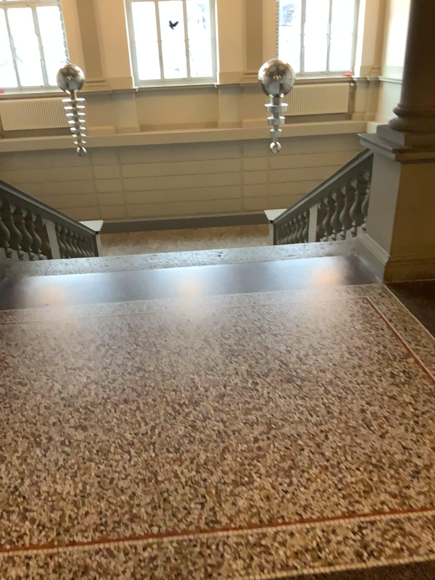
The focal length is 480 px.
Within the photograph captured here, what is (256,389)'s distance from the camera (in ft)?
7.66

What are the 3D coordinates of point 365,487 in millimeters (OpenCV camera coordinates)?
(548, 752, 1779)

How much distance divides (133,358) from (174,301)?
694 mm

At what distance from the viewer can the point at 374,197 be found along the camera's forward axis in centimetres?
401

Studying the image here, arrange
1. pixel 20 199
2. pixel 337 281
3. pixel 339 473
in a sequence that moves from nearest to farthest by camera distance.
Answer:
pixel 339 473 → pixel 337 281 → pixel 20 199

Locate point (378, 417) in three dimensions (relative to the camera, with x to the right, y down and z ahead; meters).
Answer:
(0.71, 0.59, 2.12)

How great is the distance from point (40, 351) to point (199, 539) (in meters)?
1.53

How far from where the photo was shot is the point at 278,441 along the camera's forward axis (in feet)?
6.59

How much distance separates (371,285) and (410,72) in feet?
4.53

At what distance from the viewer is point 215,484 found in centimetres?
182

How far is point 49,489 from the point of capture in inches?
71.9

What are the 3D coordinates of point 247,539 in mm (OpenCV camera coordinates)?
(101, 853, 1606)

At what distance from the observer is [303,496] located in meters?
1.75

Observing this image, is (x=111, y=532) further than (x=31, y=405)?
No

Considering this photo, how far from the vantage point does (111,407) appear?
2.25m

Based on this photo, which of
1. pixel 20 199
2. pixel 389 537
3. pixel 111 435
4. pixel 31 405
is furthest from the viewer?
pixel 20 199

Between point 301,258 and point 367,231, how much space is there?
726 mm

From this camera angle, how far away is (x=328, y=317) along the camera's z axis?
2.97 meters

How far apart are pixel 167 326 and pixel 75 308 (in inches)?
27.6

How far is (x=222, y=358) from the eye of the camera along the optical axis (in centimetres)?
259

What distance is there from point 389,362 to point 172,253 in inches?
83.9

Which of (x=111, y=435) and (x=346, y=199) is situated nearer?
(x=111, y=435)

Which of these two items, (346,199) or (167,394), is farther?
(346,199)
